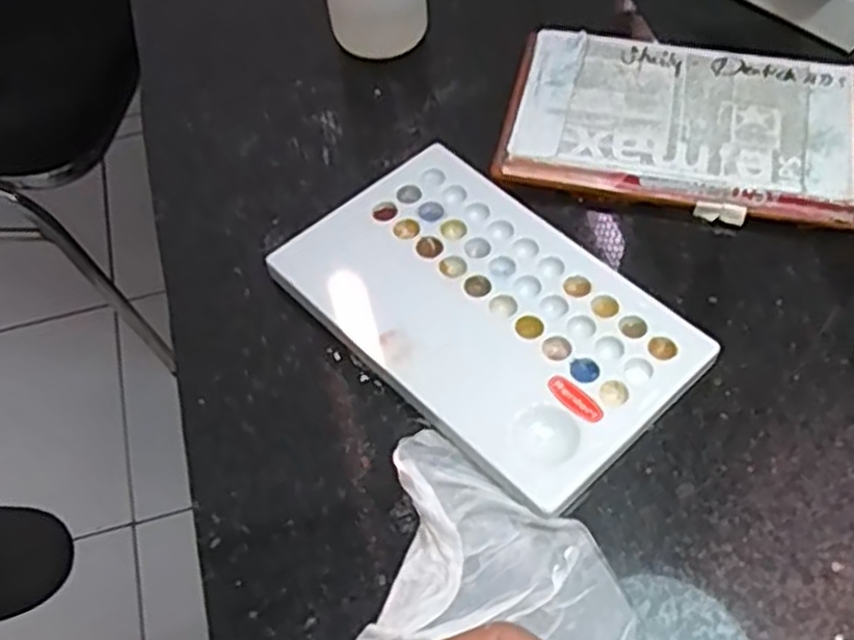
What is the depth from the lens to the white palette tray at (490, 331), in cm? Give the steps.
Edges: (353, 196), (636, 442)
True span across the line of sight ≈ 14.4 cm
Span in pixels = √((636 - 353)² + (442 - 196)²) = 375 px
Focal length ≈ 780 px
Depth = focal length × true span / span in pixels = 780 × 14.4 / 375 = 30.0 cm
